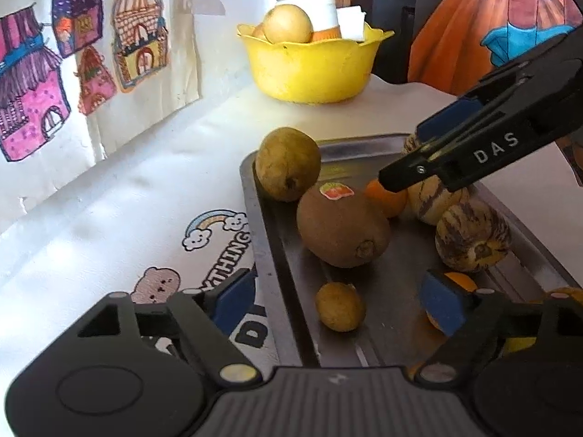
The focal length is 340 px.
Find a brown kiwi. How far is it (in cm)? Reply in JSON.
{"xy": [341, 224], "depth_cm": 19.9}
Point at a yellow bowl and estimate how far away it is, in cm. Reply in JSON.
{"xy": [328, 71], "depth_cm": 39.8}
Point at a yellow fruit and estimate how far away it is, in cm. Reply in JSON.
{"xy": [287, 23], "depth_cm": 34.7}
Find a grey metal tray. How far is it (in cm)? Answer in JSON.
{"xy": [395, 334], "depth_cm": 18.2}
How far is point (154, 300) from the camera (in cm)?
18.8
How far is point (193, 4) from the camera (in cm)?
34.6
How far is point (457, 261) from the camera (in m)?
0.208
